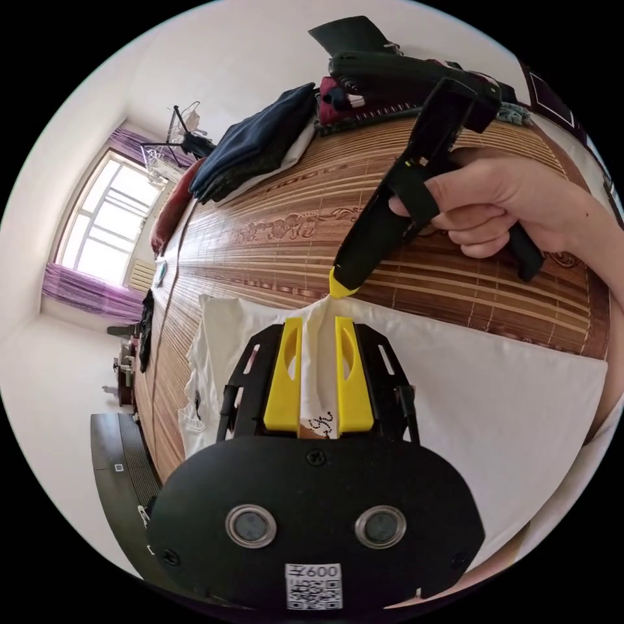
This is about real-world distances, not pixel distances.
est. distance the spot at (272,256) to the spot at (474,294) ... 31.0 cm.
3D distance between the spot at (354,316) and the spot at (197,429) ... 51.7 cm.
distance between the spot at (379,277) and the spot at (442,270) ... 7.4 cm.
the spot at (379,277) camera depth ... 20.7 cm.
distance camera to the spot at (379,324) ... 20.9 cm.
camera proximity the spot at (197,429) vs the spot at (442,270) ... The spot at (442,270).
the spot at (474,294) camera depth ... 14.7 cm.
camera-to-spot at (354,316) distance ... 22.7 cm.
